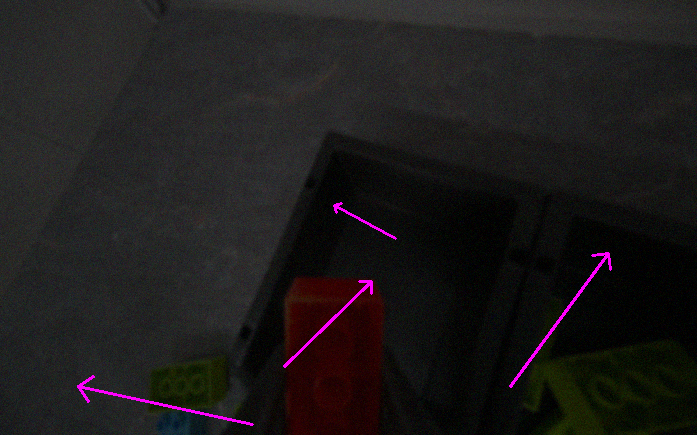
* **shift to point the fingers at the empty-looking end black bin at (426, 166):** right 2.0 inches; up 2.0 inches
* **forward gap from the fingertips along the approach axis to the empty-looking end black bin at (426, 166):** 2.7 inches
